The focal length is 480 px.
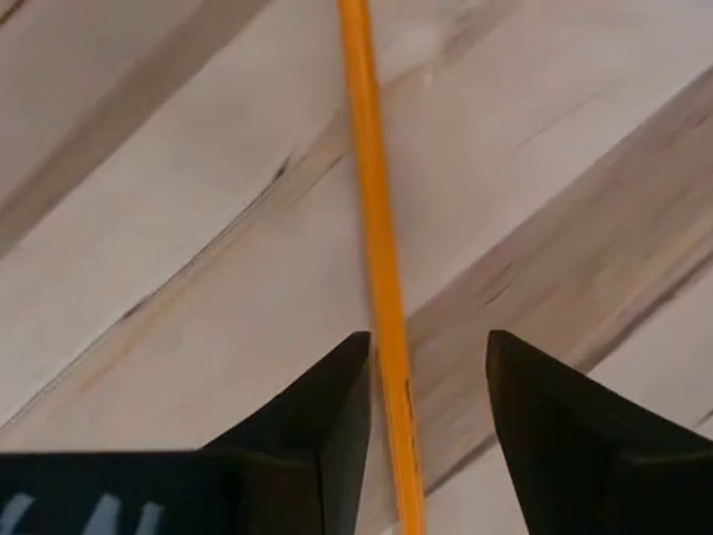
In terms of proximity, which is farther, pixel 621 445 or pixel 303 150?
pixel 303 150

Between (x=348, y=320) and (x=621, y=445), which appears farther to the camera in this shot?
(x=348, y=320)

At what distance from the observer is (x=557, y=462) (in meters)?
0.07

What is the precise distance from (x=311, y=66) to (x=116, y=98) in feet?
0.18

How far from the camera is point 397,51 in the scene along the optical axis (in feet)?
0.42

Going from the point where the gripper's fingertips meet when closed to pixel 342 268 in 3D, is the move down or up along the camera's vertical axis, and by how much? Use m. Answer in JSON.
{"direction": "up", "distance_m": 0.019}

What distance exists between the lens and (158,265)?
0.464 feet

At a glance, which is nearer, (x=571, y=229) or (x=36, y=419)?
(x=571, y=229)

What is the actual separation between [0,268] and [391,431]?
0.12 meters

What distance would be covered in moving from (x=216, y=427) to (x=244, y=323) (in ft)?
0.11

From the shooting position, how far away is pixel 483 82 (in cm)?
12.6

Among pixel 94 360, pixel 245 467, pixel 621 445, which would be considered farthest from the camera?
pixel 94 360

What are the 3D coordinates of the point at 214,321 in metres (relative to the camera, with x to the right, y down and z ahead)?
(-0.040, 0.016, 0.141)

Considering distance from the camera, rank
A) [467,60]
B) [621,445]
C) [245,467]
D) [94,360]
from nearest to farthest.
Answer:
[245,467] < [621,445] < [467,60] < [94,360]

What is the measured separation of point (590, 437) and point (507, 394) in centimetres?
2.9

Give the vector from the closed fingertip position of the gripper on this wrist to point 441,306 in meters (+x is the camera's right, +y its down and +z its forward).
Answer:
(0.006, -0.008, 0.025)

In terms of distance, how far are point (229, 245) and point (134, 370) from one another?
4.8 centimetres

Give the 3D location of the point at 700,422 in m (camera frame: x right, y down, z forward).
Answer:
(0.097, 0.044, 0.128)

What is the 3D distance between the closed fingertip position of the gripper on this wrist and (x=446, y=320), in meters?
0.03

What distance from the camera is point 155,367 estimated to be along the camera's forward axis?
14.5 centimetres

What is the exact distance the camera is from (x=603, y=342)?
12.9 centimetres

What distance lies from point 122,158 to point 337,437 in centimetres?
11.0

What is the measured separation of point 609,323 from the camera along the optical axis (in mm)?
128

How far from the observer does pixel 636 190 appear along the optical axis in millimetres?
124

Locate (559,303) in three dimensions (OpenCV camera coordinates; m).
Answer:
(0.056, 0.010, 0.129)

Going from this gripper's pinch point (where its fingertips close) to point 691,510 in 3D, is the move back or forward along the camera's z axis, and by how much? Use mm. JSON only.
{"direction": "back", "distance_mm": 65}

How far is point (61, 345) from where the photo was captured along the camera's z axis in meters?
0.15
